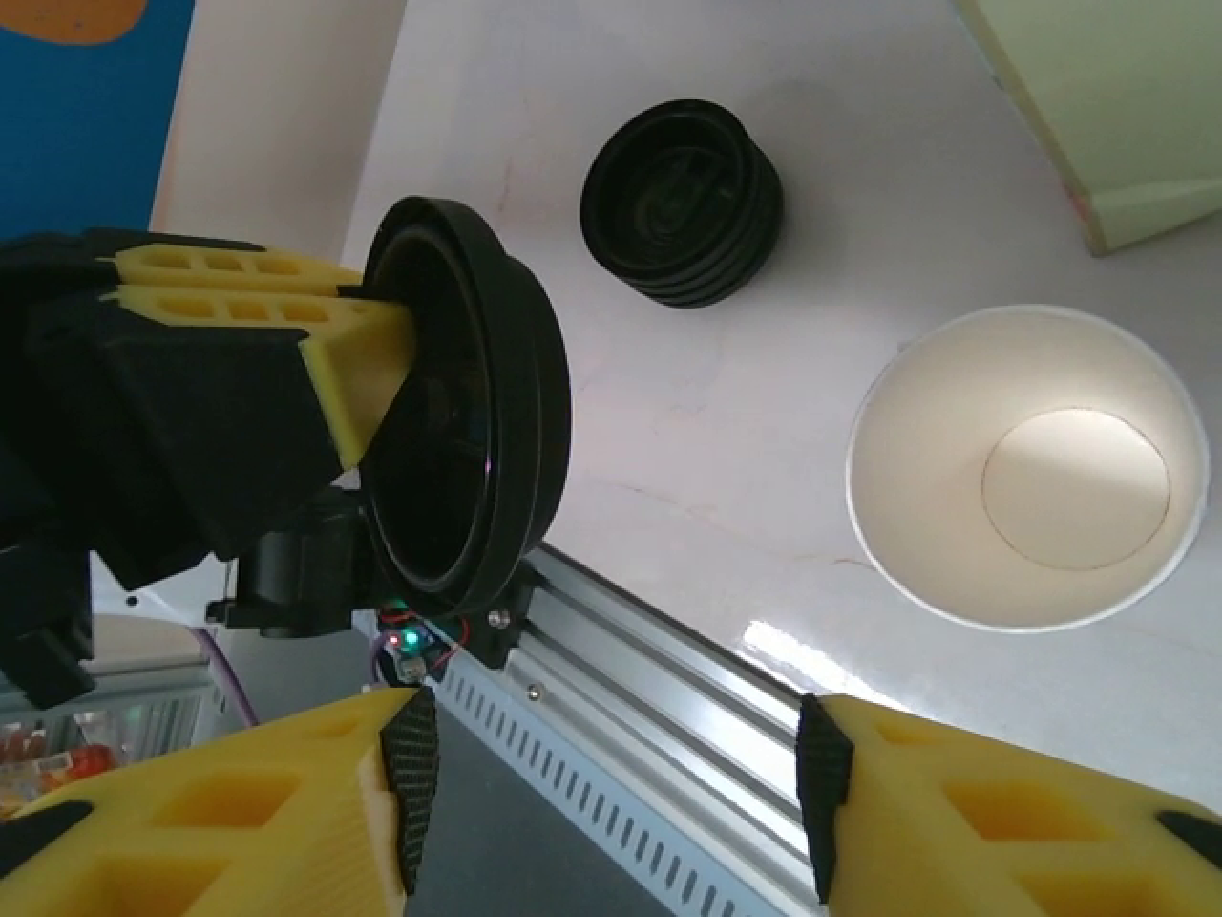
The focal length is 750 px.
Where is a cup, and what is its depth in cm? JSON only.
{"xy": [1028, 472], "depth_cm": 29.1}
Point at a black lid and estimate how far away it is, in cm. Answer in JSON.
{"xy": [680, 199], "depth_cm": 36.4}
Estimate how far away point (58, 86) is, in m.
0.542
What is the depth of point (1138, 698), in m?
0.263
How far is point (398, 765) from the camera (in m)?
0.080
